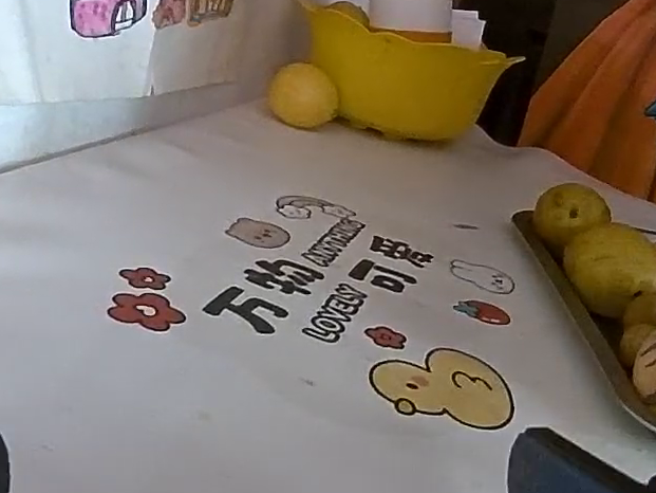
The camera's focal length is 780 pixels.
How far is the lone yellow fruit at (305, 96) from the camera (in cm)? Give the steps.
True size ≈ 6.1 cm
Endpoints: (267, 96), (338, 96)
Apparent size = 338 − 267 = 71 px
Distance = focal length × true size ÷ apparent size = 780 × 6.1 ÷ 71 = 67.0 cm
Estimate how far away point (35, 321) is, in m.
0.28
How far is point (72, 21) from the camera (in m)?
0.42
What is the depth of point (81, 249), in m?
0.35
